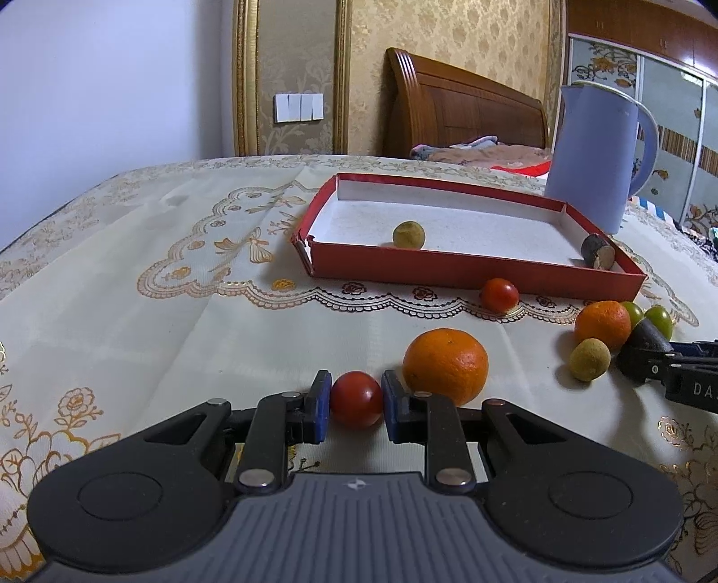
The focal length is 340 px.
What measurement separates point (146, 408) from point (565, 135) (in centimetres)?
61.1

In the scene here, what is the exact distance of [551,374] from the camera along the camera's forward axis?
18.2 centimetres

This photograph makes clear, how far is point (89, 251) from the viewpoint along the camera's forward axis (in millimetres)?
292

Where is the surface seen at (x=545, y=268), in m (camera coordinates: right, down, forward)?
(0.150, -0.023, 0.234)

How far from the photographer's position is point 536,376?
0.596 ft

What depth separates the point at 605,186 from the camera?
15.27 inches

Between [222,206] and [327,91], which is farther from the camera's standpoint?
[327,91]

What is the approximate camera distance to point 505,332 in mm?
217

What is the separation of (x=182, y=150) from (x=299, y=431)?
39.20 inches

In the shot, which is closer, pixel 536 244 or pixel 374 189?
pixel 536 244

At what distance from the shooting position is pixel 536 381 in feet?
0.585

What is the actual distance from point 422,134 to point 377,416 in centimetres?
130.3

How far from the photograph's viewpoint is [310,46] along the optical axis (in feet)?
2.724

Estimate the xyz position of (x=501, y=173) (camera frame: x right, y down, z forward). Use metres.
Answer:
(0.318, -0.272, 0.651)

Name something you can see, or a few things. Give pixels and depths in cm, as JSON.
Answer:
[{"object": "tomato", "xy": [358, 398], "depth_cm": 13.2}, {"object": "cream embroidered tablecloth", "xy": [157, 323], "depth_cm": 20.5}, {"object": "counter", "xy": [180, 323], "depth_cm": 20.8}]

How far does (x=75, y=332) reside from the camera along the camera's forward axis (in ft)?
0.613

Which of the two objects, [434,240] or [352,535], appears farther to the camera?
[434,240]

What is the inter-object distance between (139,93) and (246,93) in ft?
1.018
